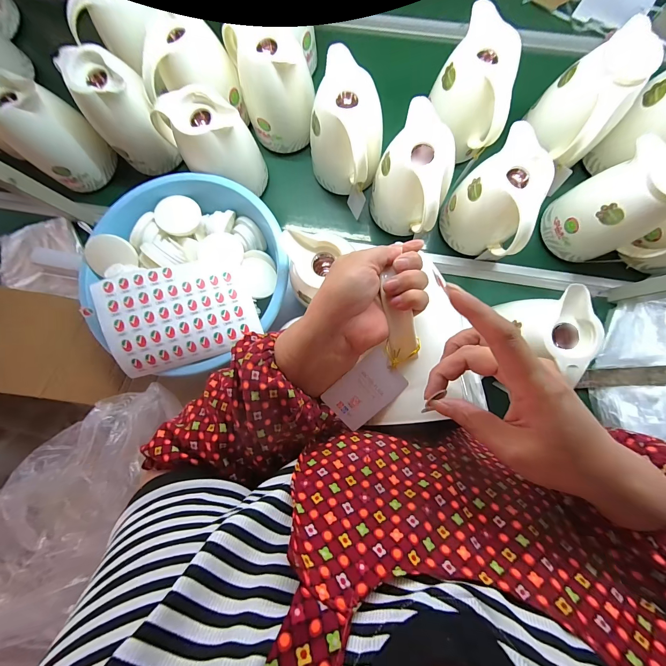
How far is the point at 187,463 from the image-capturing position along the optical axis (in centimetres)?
27.4

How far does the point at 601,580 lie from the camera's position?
202 mm

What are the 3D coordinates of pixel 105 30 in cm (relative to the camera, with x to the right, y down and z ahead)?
(-42.8, -57.1, 57.1)

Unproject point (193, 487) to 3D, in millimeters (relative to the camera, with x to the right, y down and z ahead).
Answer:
(-117, 130, 254)

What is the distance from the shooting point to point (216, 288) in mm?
514

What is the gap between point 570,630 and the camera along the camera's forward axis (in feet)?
0.569

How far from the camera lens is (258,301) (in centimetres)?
58.6

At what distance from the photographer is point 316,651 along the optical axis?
14.9 centimetres

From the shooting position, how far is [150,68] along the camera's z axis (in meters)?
0.539

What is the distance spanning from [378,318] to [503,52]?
22.68 inches

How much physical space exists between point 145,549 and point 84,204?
2.378 ft

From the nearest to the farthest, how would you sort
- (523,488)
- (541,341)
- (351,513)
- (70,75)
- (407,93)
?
(351,513) < (523,488) < (541,341) < (70,75) < (407,93)

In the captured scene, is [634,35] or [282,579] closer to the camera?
[282,579]

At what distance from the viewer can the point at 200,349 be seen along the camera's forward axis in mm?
496

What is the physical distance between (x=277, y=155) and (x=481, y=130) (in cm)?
43.4

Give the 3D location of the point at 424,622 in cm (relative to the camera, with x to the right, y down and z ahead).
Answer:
(4.9, 15.4, 16.1)

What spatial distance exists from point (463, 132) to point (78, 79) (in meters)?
0.712

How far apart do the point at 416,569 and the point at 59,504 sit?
19.82 inches

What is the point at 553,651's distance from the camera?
0.541 ft

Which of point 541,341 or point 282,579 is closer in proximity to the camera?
point 282,579

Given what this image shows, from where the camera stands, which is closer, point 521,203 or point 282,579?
point 282,579

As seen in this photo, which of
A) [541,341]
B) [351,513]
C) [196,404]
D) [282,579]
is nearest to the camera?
[282,579]

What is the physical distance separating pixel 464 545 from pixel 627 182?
0.639m
